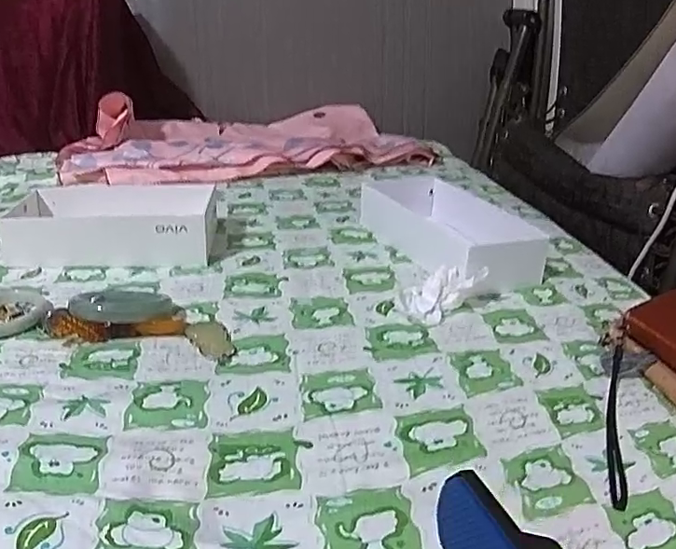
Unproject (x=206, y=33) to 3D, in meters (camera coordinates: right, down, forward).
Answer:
(-0.230, -0.466, 1.009)

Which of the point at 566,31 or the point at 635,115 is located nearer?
the point at 635,115

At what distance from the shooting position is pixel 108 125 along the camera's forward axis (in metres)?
0.823

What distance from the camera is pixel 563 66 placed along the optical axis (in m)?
0.927

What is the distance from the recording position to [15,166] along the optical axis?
0.764 m

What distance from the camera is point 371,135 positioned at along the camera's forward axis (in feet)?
3.349

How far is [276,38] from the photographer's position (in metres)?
1.035

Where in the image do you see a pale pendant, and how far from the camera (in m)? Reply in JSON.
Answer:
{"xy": [212, 340], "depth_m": 0.358}

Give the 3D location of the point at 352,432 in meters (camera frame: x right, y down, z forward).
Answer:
(0.009, 0.079, 0.283)

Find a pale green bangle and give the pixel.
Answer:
(118, 306)

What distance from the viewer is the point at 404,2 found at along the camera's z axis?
3.412 feet

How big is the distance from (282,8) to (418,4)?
269mm

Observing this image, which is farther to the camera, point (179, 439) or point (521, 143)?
point (521, 143)

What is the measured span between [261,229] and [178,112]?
0.591 meters

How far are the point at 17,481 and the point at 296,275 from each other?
27.7cm

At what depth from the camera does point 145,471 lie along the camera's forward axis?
0.243 meters

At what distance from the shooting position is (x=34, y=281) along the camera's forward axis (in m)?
0.426

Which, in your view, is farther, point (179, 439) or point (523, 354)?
point (523, 354)

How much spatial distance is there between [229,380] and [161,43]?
0.889 m
